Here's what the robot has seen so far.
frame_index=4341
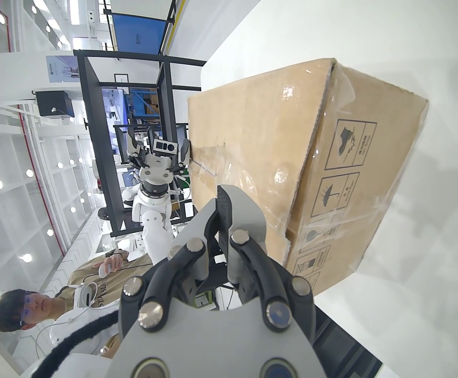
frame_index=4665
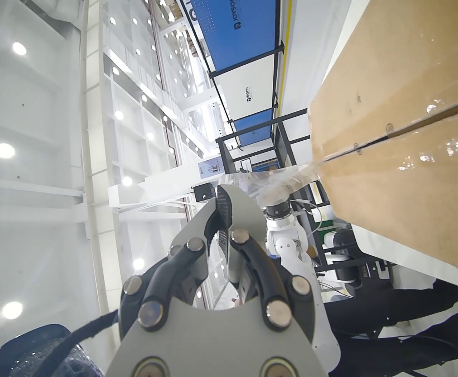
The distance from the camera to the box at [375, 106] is 16.3 centimetres.
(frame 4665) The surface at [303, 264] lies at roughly 42.3 centimetres from the camera.
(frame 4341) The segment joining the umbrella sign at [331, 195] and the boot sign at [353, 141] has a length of 4.2 centimetres.
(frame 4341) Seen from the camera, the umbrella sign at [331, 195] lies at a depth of 13.0 centimetres.
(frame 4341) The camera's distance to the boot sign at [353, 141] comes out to 11.5 centimetres.
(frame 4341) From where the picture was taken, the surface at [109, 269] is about 84.3 centimetres away.
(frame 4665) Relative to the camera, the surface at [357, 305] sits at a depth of 73.1 centimetres.
